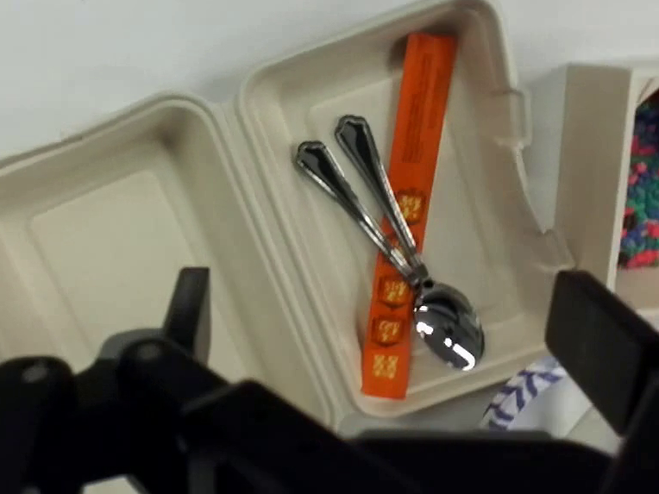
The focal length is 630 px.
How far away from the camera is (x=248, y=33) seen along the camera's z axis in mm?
345

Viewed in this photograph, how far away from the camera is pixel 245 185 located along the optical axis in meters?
0.346

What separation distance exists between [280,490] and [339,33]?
29.3cm

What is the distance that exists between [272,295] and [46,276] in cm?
13.5

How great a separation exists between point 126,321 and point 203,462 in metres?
0.307

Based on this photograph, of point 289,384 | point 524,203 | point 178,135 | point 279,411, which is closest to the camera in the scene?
point 279,411

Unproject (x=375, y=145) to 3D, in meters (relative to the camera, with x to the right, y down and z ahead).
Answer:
(0.026, -0.059, 0.369)

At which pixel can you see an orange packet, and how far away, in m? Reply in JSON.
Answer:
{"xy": [426, 99], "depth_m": 0.357}

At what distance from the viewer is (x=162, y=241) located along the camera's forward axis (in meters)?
0.374

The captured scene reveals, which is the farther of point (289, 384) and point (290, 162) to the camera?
point (289, 384)

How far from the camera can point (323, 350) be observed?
1.277ft

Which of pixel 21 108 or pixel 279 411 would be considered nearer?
pixel 279 411

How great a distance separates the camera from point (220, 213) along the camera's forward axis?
14.12 inches

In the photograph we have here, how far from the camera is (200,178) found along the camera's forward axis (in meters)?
0.352

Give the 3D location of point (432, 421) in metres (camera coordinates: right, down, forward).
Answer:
(0.068, 0.117, 0.441)

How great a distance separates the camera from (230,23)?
0.342 metres

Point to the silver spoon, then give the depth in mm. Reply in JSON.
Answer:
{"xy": [448, 323], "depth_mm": 399}

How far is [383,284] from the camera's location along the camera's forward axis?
1.287 feet

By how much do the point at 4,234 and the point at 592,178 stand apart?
330 millimetres

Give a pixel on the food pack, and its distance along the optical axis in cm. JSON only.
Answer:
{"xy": [479, 182], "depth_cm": 38.4}
